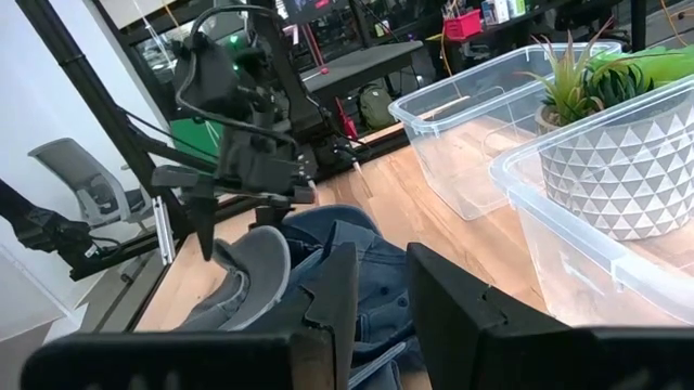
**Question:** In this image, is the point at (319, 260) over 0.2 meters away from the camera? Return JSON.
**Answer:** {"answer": true}

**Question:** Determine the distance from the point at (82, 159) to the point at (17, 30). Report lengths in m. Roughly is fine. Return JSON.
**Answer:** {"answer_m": 1.06}

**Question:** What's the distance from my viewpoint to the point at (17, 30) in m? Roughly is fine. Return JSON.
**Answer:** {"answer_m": 2.59}

